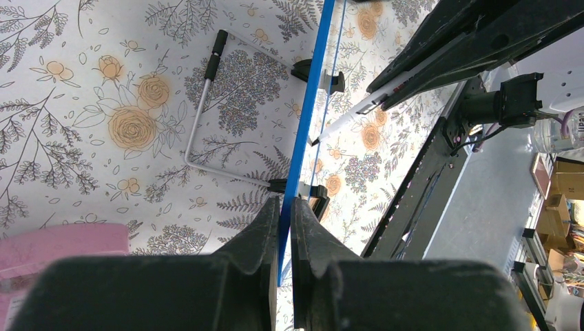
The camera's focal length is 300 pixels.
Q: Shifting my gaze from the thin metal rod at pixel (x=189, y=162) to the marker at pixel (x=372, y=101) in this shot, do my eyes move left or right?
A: right
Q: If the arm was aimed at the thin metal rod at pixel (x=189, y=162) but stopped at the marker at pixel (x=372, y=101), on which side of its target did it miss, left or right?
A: right
